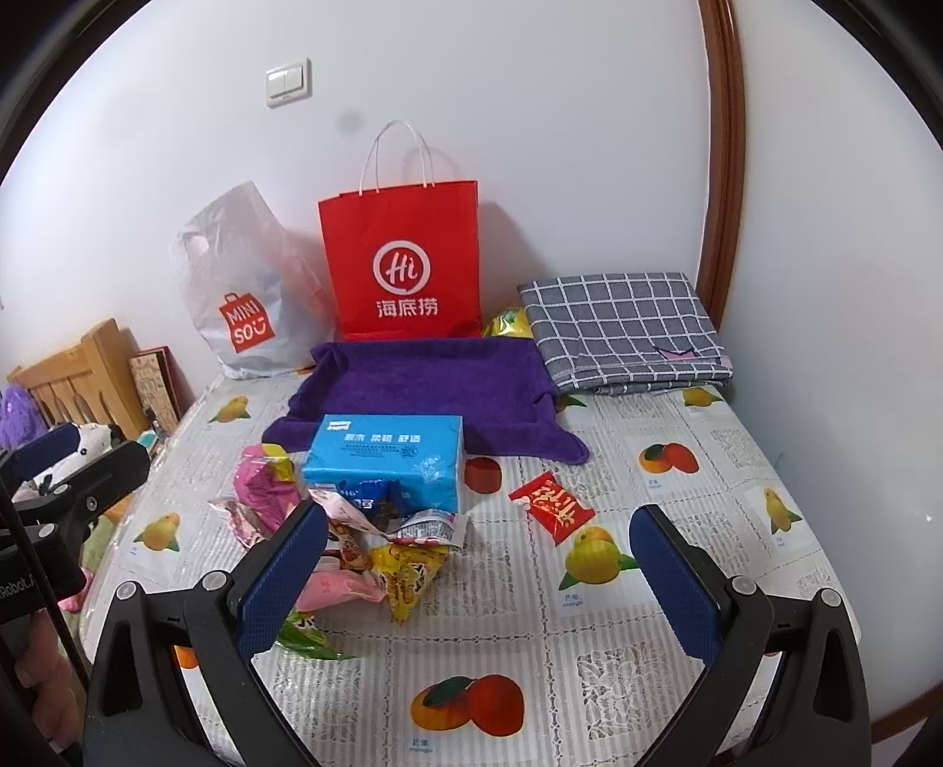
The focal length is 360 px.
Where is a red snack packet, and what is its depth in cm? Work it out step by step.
Position in the image: (554, 507)
Edge pixels: (537, 519), (566, 490)
Span in pixels = √((566 - 537)² + (519 - 490)²) = 41 px
True span ≈ 3.9 cm
Distance = focal length · true span / span in pixels = 360 · 3.9 / 41 = 34.2 cm
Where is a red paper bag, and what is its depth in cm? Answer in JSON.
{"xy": [401, 249], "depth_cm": 47.4}
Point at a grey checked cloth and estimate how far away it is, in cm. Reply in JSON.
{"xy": [607, 334], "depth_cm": 54.8}
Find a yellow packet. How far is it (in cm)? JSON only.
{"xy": [404, 571], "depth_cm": 24.3}
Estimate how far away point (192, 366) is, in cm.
70.2
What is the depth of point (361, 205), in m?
0.432
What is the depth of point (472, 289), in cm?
51.8
